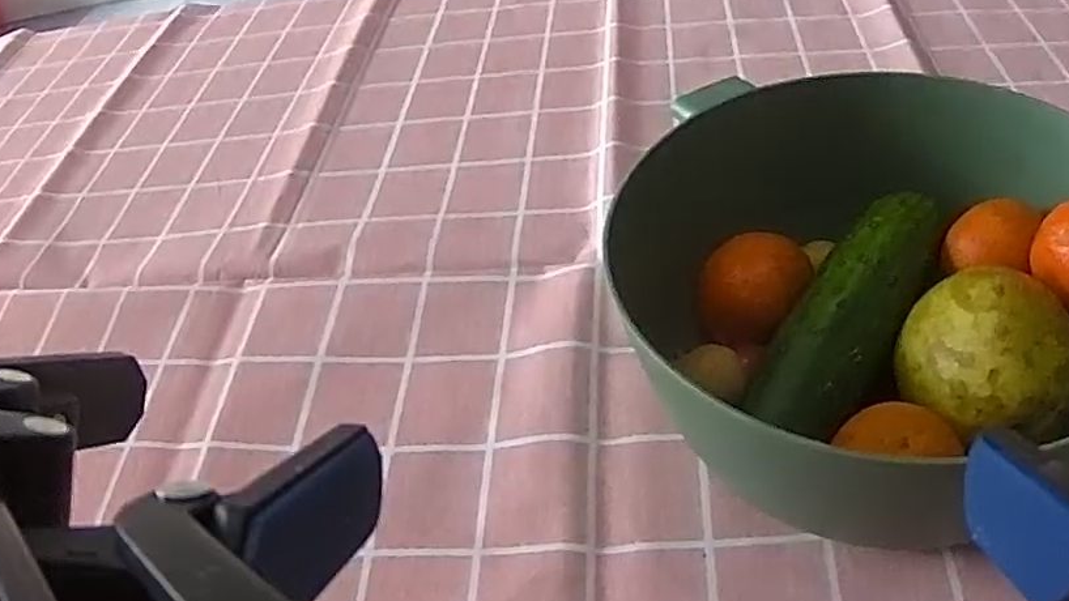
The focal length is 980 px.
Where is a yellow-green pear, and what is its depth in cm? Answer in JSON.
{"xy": [989, 352], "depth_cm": 29.4}
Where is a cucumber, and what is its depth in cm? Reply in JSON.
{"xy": [843, 319], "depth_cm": 32.3}
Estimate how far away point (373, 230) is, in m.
0.452
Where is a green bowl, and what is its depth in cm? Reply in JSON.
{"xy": [823, 502], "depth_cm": 26.0}
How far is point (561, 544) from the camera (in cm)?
31.1
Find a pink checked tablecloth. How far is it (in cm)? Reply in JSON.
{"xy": [301, 162], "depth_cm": 50.5}
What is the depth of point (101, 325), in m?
0.404
